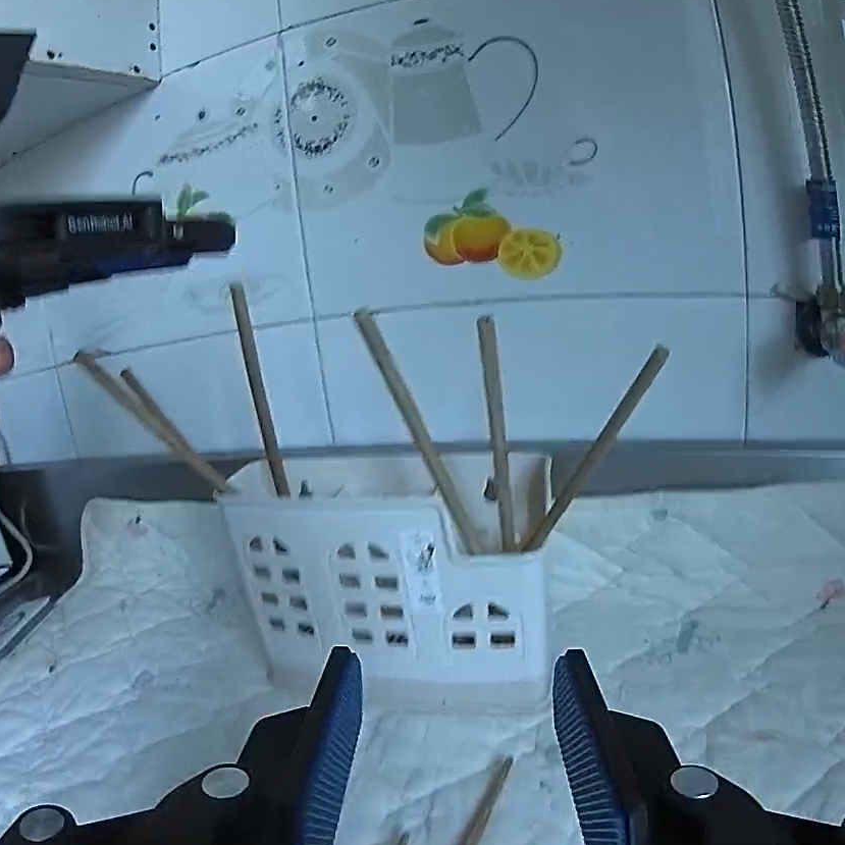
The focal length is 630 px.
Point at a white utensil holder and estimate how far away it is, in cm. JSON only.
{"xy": [360, 563], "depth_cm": 34.5}
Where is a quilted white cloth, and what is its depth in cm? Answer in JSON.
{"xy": [768, 623], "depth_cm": 40.6}
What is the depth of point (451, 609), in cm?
34.7
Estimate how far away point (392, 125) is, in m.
0.403
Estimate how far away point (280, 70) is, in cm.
39.9
